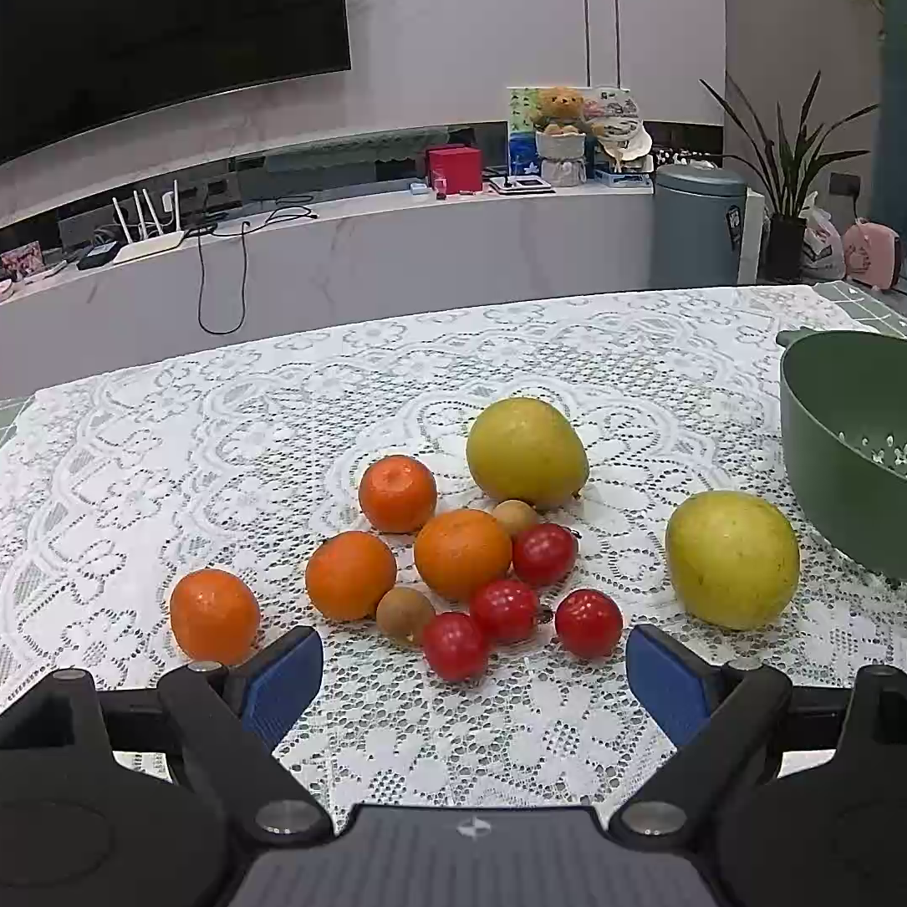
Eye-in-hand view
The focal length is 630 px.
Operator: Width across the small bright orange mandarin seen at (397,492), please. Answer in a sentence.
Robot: Width-wise, the small bright orange mandarin seen at (397,492) comes in at 4.3 centimetres.
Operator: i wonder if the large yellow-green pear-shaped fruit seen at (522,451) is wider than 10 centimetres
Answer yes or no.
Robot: No.
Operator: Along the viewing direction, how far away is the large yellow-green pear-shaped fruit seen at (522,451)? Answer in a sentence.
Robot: The camera sees the large yellow-green pear-shaped fruit seen at (522,451) at a depth of 33.1 centimetres.
